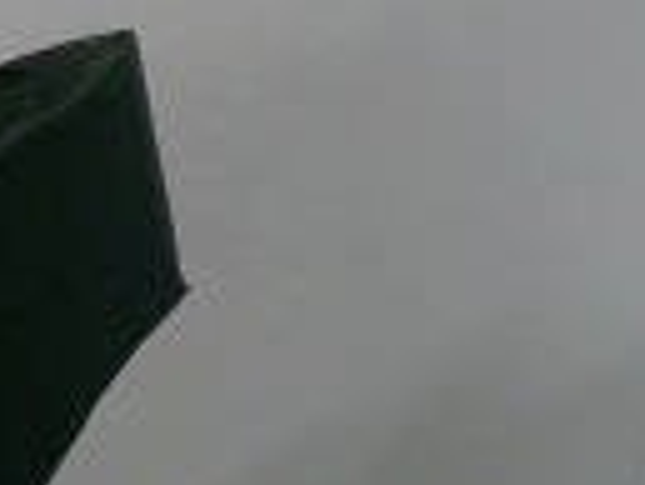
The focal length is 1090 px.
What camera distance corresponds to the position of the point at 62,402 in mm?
85

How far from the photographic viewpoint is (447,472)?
13.2 centimetres

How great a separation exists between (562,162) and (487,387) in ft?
0.12

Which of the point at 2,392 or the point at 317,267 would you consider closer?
the point at 2,392

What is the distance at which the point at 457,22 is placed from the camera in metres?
0.17

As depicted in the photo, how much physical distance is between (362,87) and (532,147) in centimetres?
2.7

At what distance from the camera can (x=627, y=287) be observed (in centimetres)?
14.1

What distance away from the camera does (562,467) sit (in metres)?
0.13

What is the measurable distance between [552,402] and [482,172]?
35 millimetres

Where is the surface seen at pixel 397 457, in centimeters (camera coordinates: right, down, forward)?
(0.9, 2.5, 13.4)

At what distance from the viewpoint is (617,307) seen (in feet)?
0.46

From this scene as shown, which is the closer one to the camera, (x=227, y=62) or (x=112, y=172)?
(x=112, y=172)

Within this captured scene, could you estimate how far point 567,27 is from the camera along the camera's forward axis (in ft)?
0.54

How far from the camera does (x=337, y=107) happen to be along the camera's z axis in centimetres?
16.0

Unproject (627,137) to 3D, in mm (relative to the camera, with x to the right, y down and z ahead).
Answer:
(44, -15, 153)

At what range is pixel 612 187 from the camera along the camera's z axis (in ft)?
0.49

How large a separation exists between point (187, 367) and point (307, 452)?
0.061ft

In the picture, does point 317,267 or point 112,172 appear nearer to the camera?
point 112,172

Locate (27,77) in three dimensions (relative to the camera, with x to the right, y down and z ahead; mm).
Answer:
(-22, -13, 90)

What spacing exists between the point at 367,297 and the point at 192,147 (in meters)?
0.03

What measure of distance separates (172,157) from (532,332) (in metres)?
0.06
